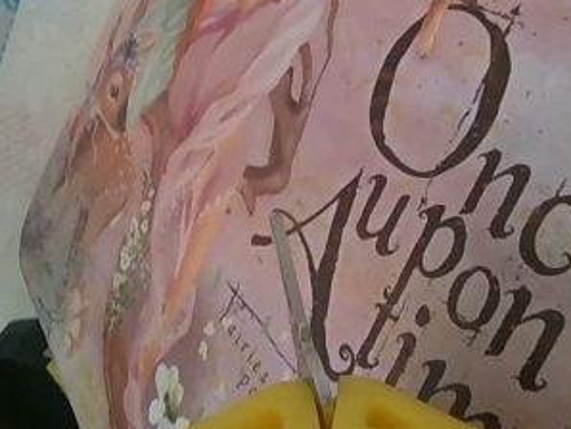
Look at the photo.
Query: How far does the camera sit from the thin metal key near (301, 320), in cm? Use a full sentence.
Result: The thin metal key near (301, 320) has a depth from the camera of 12.5 centimeters.
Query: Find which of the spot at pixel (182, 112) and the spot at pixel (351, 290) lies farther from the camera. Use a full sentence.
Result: Of the spot at pixel (182, 112) and the spot at pixel (351, 290), the camera is farther from the spot at pixel (182, 112).
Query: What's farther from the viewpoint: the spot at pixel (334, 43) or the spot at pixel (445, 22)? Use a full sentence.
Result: Looking at the spot at pixel (334, 43) and the spot at pixel (445, 22), the one further back is the spot at pixel (334, 43).
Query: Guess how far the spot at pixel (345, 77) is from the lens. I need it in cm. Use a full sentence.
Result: Looking through the camera, the spot at pixel (345, 77) is about 12.8 centimeters away.
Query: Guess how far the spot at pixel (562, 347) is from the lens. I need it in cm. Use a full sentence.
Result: The spot at pixel (562, 347) has a depth from the camera of 8.6 centimeters.
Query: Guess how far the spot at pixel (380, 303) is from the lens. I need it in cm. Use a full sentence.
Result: The estimated depth of the spot at pixel (380, 303) from the camera is 11.0 centimeters.
